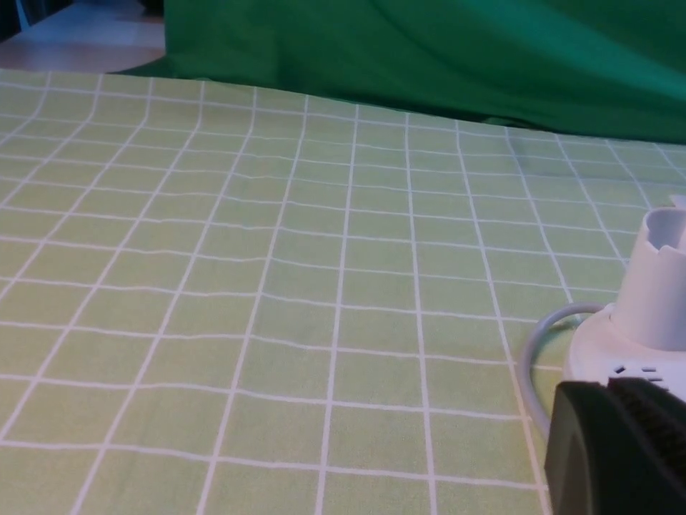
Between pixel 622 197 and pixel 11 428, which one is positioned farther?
pixel 622 197

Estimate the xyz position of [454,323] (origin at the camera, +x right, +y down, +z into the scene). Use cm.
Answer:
(6.6, 3.9, 38.0)

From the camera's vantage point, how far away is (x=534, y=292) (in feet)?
1.34

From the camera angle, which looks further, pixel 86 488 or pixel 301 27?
pixel 301 27

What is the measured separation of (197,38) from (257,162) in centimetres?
21.5

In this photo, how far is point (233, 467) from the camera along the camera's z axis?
11.54 inches

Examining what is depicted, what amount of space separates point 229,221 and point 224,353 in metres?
0.14

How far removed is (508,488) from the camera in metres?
0.29

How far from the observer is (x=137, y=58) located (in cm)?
77.8

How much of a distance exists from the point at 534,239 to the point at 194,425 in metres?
0.28

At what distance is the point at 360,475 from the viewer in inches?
11.46

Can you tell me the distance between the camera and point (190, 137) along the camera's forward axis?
0.59m

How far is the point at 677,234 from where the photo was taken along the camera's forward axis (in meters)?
0.31

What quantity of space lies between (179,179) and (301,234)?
0.13 metres

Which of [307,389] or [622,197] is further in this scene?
[622,197]

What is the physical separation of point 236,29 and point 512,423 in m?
0.51

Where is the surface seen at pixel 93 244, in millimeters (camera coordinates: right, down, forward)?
(-168, -8, 440)

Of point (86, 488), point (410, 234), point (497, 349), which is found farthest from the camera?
point (410, 234)

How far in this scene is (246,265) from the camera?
426mm

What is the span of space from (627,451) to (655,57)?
2.037 feet

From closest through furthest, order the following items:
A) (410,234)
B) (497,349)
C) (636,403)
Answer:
(636,403), (497,349), (410,234)

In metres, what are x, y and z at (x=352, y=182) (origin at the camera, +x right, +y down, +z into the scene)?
(0.008, -0.061, 0.530)

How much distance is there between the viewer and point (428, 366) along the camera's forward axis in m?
0.35
